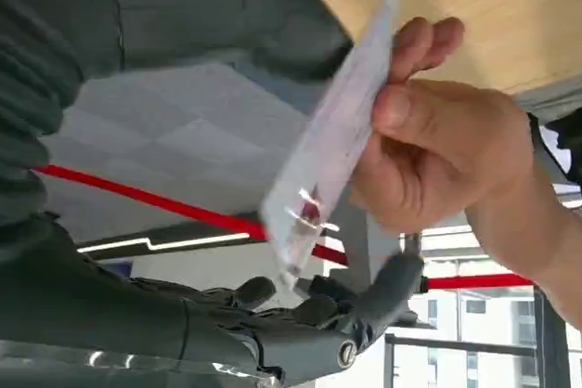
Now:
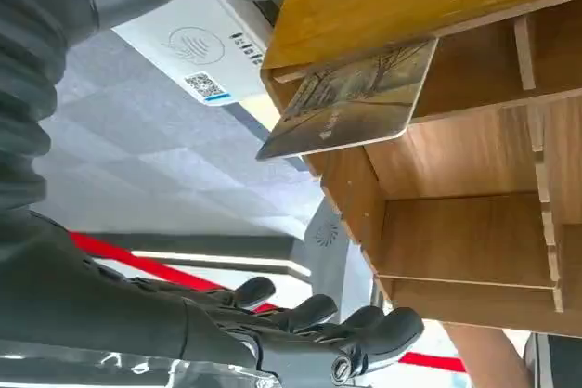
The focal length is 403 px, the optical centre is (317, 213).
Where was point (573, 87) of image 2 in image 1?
out of view
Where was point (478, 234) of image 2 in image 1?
out of view
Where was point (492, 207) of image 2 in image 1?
out of view
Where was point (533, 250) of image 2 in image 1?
out of view
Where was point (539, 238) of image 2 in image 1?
out of view
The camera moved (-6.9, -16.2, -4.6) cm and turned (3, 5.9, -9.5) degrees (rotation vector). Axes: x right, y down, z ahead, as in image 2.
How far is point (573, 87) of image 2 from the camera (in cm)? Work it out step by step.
Match in image 1: out of view, so can't triangulate
Depth ≈ 12.8 cm
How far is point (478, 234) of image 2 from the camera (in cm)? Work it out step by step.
Match in image 1: out of view, so can't triangulate
Depth ≈ 22.3 cm
